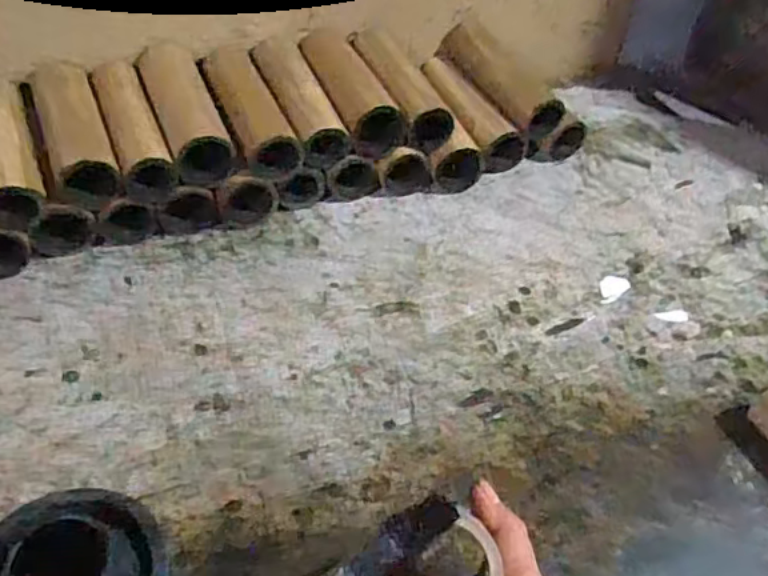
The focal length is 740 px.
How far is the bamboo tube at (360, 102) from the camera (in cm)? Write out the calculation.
Edge pixels: (320, 30), (389, 153)
Actual size ≈ 14.9 cm
Apparent size = √((389 - 320)² + (153 - 30)²) = 141 px
Depth = focal length · actual size / apparent size = 740 · 14.9 / 141 = 78.2 cm
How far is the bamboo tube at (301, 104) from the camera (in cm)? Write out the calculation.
Edge pixels: (270, 40), (334, 164)
Actual size ≈ 14.5 cm
Apparent size = √((334 - 270)² + (164 - 40)²) = 140 px
Depth = focal length · actual size / apparent size = 740 · 14.5 / 140 = 76.6 cm
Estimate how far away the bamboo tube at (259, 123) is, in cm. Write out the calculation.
Edge pixels: (220, 50), (282, 179)
Actual size ≈ 14.4 cm
Apparent size = √((282 - 220)² + (179 - 50)²) = 143 px
Depth = focal length · actual size / apparent size = 740 · 14.4 / 143 = 74.5 cm
